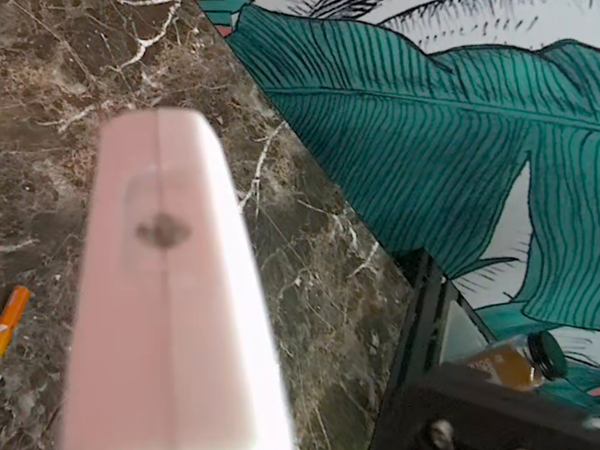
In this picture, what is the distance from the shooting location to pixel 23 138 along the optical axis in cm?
38.7

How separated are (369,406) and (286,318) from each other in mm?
113

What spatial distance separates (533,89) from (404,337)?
0.27m

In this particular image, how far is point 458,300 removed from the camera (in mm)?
791

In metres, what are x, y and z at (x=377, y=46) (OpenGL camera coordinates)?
(0.080, 0.189, -0.672)

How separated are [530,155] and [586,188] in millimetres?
61

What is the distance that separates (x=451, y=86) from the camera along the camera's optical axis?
26.42 inches

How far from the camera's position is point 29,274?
356mm

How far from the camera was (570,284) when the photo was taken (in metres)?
0.75

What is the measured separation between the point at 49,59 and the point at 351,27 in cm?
35.7

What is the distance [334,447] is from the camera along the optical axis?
51.4 centimetres

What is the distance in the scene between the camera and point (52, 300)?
362 mm

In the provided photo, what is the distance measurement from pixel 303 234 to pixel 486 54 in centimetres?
26.0

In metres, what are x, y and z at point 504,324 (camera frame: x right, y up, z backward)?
(0.238, -0.109, -0.802)

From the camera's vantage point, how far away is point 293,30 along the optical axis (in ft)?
2.27

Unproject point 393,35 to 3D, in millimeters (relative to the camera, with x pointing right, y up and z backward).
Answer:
(96, 197, -660)

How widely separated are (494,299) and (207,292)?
769 mm

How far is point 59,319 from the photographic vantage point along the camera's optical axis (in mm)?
361
